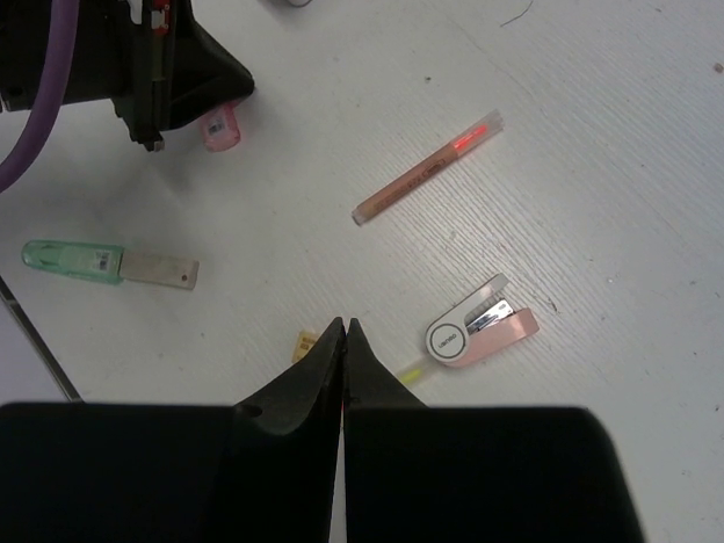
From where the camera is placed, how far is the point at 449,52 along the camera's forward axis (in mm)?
323

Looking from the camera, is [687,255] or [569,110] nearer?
[687,255]

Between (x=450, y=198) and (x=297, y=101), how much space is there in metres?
0.13

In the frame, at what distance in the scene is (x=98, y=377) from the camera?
13.01 inches

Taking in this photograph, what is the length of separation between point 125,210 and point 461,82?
0.27 m

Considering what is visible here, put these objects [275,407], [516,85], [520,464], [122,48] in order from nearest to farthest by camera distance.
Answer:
1. [520,464]
2. [275,407]
3. [122,48]
4. [516,85]

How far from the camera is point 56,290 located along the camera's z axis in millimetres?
345

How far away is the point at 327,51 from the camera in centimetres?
33.7

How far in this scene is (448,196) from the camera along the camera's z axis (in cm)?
30.9

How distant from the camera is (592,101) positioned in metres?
0.30

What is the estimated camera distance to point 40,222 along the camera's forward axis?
35.5cm

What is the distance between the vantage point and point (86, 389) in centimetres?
33.1

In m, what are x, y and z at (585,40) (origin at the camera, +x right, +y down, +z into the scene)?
(0.153, -0.159, 0.310)

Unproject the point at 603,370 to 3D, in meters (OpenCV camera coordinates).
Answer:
(0.151, 0.062, 0.280)

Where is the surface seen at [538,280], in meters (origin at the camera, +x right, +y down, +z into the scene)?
(0.115, 0.006, 0.293)

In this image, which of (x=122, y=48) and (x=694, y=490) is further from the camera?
(x=694, y=490)

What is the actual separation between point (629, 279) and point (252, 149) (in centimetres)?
27.2

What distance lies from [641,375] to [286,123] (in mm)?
292

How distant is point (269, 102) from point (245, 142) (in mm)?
35

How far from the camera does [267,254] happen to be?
12.72 inches

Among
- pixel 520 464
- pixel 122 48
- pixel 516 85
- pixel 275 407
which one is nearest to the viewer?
pixel 520 464

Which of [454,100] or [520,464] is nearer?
[520,464]

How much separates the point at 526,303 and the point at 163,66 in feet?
0.83
